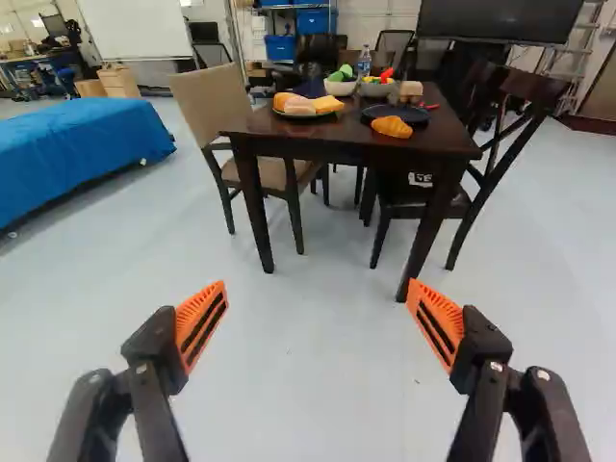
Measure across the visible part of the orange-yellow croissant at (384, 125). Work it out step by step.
Actual span ≈ 12.5 cm
Endpoints: (369, 123), (412, 129)
Apparent span = √((412 - 369)² + (129 - 123)²) = 43 px
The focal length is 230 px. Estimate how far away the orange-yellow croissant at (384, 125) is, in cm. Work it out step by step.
Distance = focal length × actual span / apparent span = 230 × 12.5 / 43 = 66.9 cm
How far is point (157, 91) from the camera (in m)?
4.455
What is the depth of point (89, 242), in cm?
131.8
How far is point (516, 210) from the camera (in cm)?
149.2
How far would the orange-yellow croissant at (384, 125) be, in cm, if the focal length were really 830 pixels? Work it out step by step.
Distance = focal length × actual span / apparent span = 830 × 12.5 / 43 = 241.3 cm
